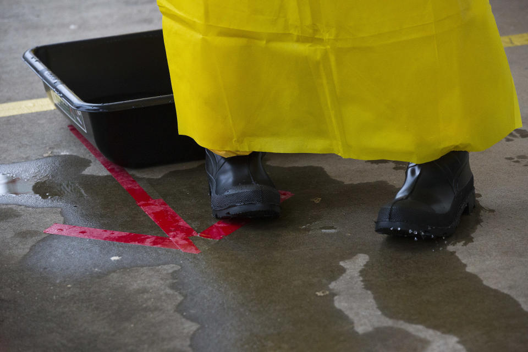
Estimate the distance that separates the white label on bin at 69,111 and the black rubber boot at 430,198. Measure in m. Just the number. 0.77
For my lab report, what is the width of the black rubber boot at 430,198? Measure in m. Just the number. 0.12
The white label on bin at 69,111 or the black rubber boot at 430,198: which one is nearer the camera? black rubber boot
